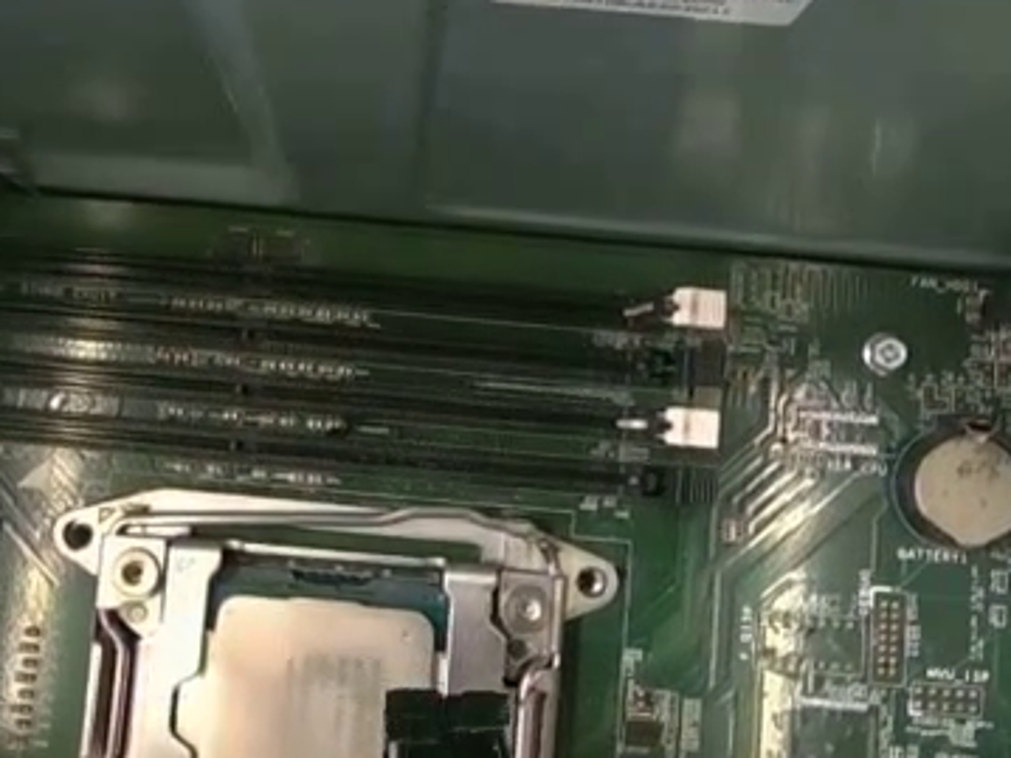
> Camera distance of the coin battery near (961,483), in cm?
19.9 cm
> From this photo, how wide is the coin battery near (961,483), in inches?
0.9 in
